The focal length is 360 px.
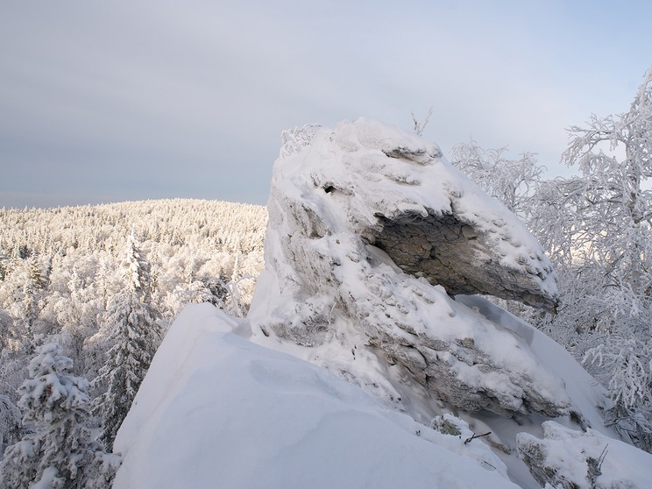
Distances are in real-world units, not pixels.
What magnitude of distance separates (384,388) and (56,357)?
5439 mm

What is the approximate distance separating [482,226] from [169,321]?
75.7ft

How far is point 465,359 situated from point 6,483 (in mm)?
7590

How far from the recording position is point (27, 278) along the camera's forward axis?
41.6m

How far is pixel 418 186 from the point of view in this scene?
7.53 m

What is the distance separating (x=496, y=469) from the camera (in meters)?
3.68

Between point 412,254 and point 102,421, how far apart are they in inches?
669

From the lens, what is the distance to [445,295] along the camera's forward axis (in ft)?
25.8

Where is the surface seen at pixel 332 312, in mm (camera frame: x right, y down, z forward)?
(154, 1543, 8241)

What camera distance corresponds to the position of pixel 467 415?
7794 millimetres

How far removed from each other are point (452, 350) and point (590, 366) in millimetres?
7147

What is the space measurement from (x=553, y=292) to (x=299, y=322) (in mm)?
5449

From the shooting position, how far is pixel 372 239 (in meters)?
8.28

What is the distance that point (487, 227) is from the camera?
7215 mm

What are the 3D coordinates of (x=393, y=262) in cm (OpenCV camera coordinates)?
(161, 43, 863)

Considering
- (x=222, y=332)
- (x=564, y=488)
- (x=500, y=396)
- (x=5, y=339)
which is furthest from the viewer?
(x=5, y=339)

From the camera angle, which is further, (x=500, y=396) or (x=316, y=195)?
(x=316, y=195)

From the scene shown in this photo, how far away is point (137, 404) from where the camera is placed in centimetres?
644

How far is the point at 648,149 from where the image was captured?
30.1ft

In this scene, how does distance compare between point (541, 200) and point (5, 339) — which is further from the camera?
point (5, 339)

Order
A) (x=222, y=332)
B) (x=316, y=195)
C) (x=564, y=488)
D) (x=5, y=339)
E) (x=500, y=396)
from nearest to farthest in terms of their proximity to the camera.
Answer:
(x=564, y=488)
(x=222, y=332)
(x=500, y=396)
(x=316, y=195)
(x=5, y=339)

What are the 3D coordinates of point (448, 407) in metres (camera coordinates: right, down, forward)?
(2.62, 3.48, 7.70)

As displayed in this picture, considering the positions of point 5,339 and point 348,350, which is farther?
point 5,339
